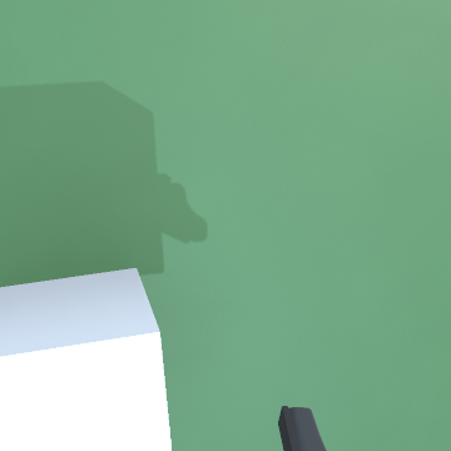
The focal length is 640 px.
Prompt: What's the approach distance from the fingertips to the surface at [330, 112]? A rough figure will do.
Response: 7 cm

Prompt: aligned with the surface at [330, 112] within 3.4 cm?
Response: No

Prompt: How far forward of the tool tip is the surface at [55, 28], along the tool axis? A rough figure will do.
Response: 7 cm

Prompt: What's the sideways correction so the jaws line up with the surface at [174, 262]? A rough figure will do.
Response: 2 cm right

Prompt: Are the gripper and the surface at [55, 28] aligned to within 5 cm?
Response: No

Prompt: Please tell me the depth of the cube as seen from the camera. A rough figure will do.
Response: 15 cm

